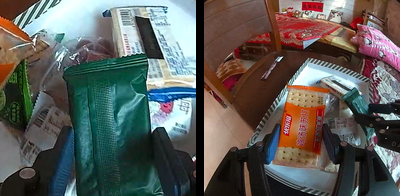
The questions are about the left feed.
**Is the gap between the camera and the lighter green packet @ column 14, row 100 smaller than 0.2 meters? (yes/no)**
Yes.

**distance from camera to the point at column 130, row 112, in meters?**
0.12 meters.

